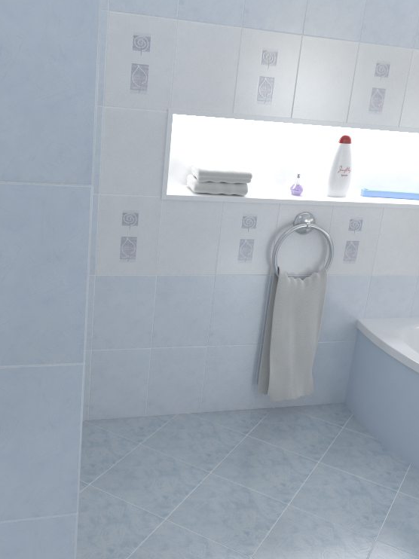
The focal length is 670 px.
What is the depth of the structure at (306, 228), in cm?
290.9
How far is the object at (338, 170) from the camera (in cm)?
298.1
